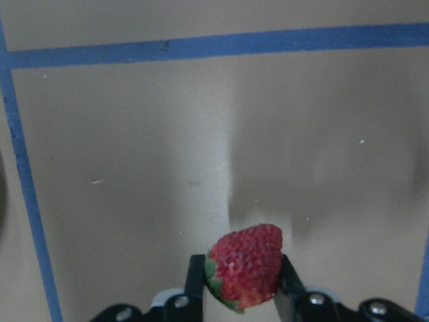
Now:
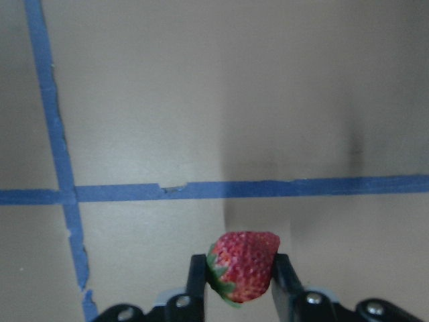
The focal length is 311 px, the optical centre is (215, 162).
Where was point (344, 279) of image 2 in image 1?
out of view
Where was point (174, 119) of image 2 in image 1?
out of view
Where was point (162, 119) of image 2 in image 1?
out of view
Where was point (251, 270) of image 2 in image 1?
moved
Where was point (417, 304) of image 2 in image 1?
out of view
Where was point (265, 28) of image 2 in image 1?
out of view
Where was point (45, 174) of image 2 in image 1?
out of view
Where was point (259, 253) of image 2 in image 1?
moved
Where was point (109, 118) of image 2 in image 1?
out of view
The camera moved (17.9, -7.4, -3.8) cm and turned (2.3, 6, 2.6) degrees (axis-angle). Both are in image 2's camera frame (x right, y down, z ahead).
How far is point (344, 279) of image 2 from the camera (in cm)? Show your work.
Same point in image 1: out of view, so can't triangulate
Depth by eye ≈ 18.1 cm
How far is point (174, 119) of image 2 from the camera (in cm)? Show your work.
Same point in image 1: out of view, so can't triangulate
Depth by eye ≈ 16.5 cm
